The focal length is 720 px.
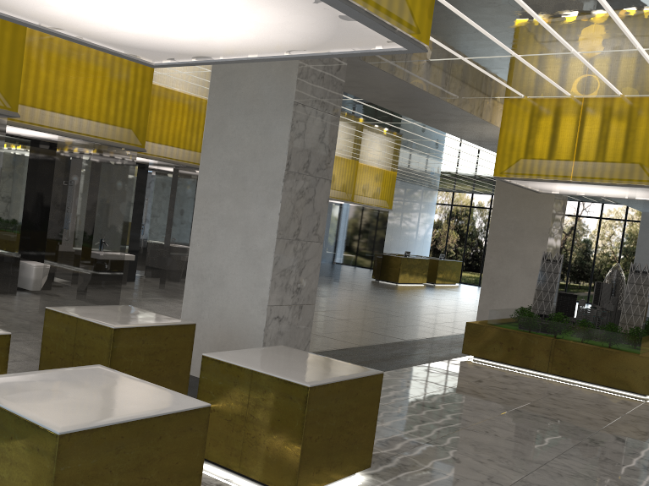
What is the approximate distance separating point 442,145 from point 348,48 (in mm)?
20946

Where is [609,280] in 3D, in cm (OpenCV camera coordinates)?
(691, 94, 2057)

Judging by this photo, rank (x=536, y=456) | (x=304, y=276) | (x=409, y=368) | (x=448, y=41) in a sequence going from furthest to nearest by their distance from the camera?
1. (x=409, y=368)
2. (x=448, y=41)
3. (x=304, y=276)
4. (x=536, y=456)

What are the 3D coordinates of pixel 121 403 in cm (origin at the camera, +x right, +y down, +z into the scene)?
(-146, 118, 509)

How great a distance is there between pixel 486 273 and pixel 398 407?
489 inches

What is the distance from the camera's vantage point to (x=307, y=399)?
6824 mm

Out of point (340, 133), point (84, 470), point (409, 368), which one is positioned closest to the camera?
point (84, 470)

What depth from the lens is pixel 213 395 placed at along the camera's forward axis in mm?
7349

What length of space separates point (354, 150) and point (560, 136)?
15.1m

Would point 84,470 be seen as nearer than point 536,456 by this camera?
Yes

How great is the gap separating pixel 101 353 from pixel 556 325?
11.8 meters

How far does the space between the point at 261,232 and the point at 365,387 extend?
3.72 metres

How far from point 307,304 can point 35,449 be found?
759 centimetres

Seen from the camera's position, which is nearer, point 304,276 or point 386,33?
point 386,33

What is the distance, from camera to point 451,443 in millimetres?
10181

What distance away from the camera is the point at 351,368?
7.99m

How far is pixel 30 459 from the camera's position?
4.33 m

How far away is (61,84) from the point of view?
14.3 meters

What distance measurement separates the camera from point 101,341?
26.9ft

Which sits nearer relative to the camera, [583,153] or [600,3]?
[600,3]

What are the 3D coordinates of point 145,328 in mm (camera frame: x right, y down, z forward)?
(-2150, 1047, 8571)

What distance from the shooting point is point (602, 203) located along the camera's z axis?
46.7 meters

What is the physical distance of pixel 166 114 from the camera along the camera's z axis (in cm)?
1943
